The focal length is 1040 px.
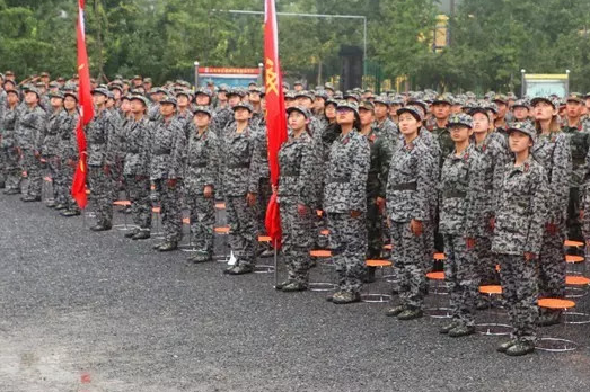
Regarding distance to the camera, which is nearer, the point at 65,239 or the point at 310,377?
the point at 310,377

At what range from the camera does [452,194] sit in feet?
31.4

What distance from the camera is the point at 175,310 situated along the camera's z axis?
10.8m

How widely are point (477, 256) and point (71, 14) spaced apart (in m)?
34.5

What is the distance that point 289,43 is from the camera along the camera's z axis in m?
41.1

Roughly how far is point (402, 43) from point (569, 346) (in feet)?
97.0

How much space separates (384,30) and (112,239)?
2507 centimetres

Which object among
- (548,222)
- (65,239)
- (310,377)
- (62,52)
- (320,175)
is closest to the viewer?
(310,377)

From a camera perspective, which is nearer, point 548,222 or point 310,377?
point 310,377

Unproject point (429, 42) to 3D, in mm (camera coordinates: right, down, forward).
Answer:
(5104, -5860, 39028)

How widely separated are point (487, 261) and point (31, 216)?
9585 mm

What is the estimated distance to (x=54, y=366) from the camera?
879cm

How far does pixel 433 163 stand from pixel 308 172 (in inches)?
75.5

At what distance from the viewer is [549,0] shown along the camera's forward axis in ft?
132

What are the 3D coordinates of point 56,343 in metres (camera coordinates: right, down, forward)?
(-2.14, 1.32, 9.59)

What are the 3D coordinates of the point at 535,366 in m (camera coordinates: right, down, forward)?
(1.95, 1.39, 8.40)

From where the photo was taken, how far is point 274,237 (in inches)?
468

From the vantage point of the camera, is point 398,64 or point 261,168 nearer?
point 261,168

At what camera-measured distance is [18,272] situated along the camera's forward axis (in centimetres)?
1307

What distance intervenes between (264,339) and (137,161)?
650cm

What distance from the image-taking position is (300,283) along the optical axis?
11.8 meters

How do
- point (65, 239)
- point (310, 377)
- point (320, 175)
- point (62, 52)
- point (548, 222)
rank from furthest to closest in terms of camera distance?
1. point (62, 52)
2. point (65, 239)
3. point (320, 175)
4. point (548, 222)
5. point (310, 377)

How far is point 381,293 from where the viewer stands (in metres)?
11.7
